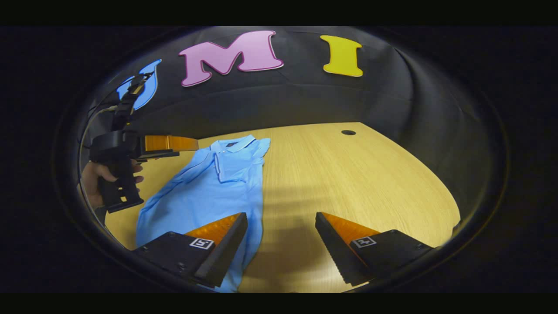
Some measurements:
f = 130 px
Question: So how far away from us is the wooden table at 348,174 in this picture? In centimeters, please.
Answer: Maybe 25.6 cm.

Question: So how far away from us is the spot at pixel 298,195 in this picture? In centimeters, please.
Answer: Maybe 23.2 cm.

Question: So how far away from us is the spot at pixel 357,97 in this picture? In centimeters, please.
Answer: Maybe 42.4 cm.

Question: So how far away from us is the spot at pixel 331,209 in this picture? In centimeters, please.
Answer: Maybe 19.5 cm.

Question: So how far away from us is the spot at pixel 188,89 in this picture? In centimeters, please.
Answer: Maybe 32.5 cm.

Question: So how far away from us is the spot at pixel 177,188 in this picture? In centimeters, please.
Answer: Maybe 27.7 cm.

